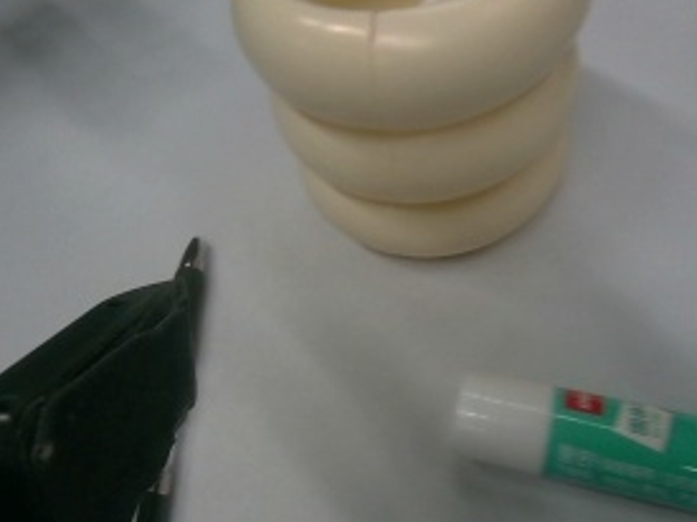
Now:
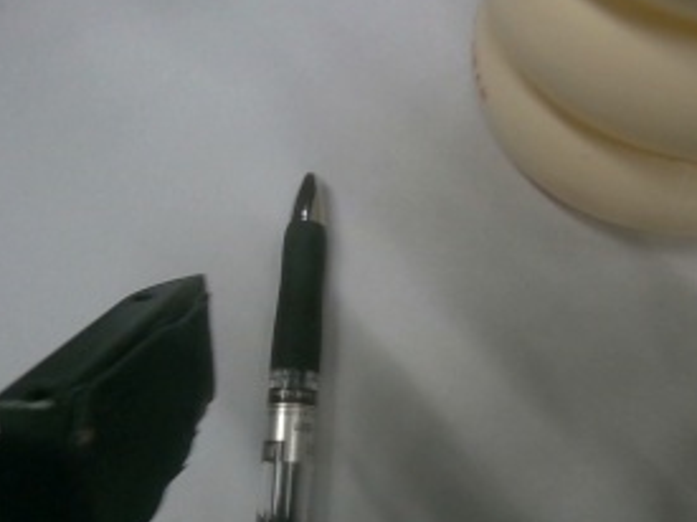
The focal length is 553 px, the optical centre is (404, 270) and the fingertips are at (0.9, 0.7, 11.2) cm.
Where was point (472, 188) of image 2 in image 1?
[307, 242]
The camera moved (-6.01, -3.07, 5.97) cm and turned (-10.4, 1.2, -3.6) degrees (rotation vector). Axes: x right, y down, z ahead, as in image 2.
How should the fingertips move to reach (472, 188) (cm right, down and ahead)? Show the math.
In image 1: (307, 242)
Lens distortion: small
With the camera's turn undone = (307, 242) rotated by (10.4, -1.2, 3.6) degrees = (297, 132)
Shift in x = 297 − 472 = -175 px
Pixels from centre = 297 − 404 = -107 px
Depth = (focal length × move right − pixels from centre × move ahead) ÷ shift = (553 × (-6.01) − (-107) × 5.97) ÷ (-175) = (-3323.53 − (-638.79)) ÷ (-175) = -2684.74 ÷ (-175) = 15.3 cm
Right of the camera = (x − centre x) × depth ÷ focal length = (472 − 404) × 15.3 ÷ 553 = 1.9 cm
Down from the camera = (y − centre y) × depth ÷ focal length = (188 − 270) × 15.3 ÷ 553 = -2.3 cm
Offset = (right, down, depth) − fingertips = (1.9, -2.3, 15.3) − (0.9, 0.7, 11.2) = (1.0, -3.0, 4.1) cm
Between the fingers? no
